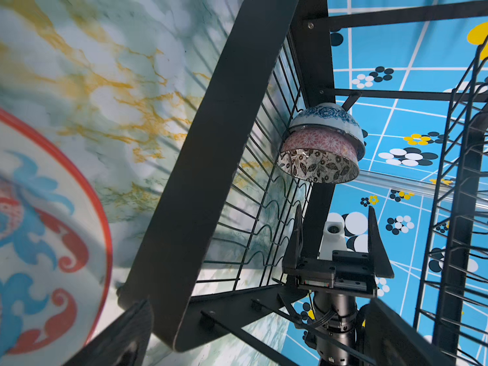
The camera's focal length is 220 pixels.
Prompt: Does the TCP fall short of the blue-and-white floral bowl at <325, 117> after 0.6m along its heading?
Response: No.

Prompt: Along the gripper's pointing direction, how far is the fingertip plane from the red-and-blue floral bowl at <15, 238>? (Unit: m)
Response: 0.020m.

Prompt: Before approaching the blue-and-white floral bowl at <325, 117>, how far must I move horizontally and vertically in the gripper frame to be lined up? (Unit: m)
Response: 0.091m right, then 0.032m up.

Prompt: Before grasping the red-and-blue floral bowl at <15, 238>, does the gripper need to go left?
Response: Yes.

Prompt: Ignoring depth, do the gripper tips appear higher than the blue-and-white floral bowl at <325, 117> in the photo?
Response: No.

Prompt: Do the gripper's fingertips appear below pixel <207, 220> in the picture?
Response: Yes.

